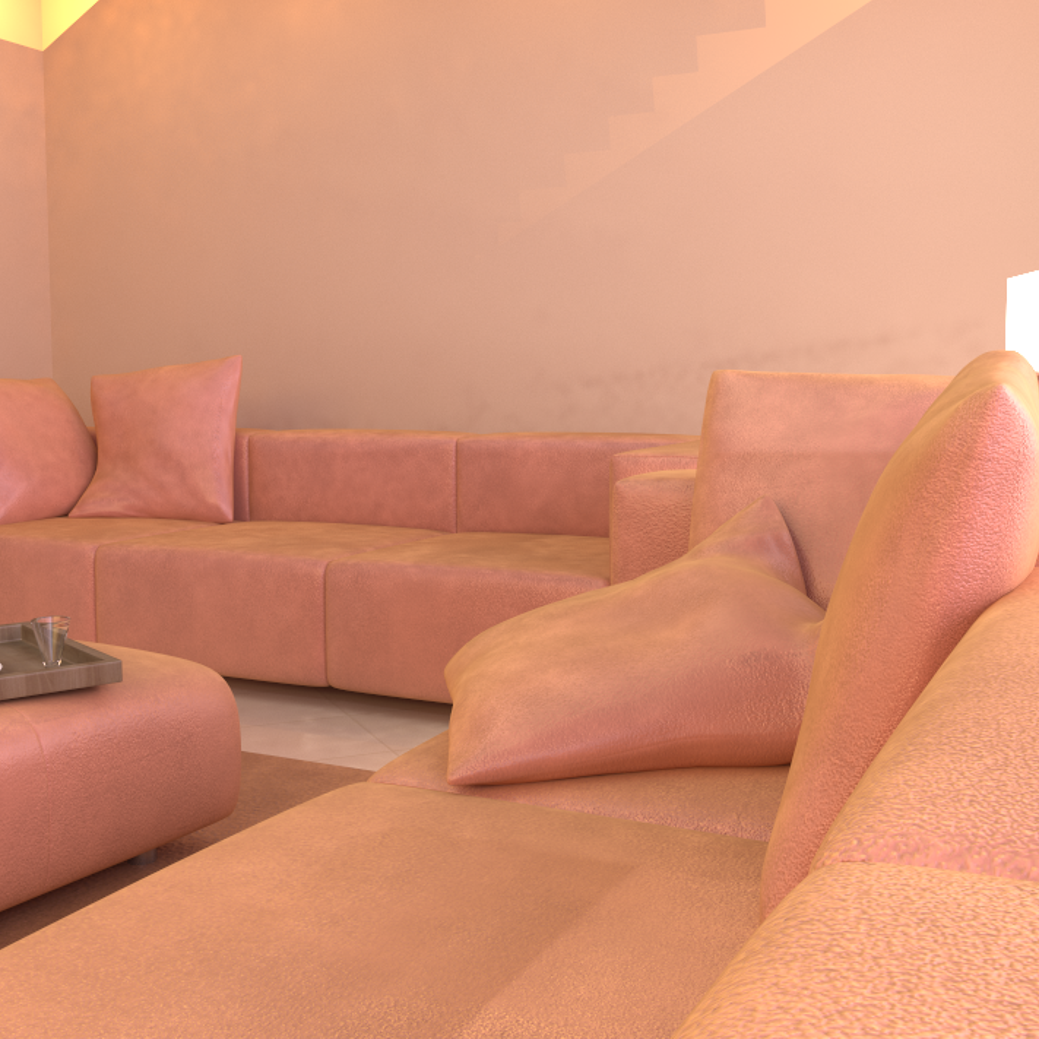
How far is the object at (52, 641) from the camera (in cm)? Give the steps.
Edges: (50, 615), (50, 666)
Physical size ≈ 8.1 cm
Size in the image = 666 - 615 = 51 px
Focal length ≈ 1300 px
Distance from the camera = focal length * physical size / size in the image = 1300 * 8.1 / 51 = 206.5 cm
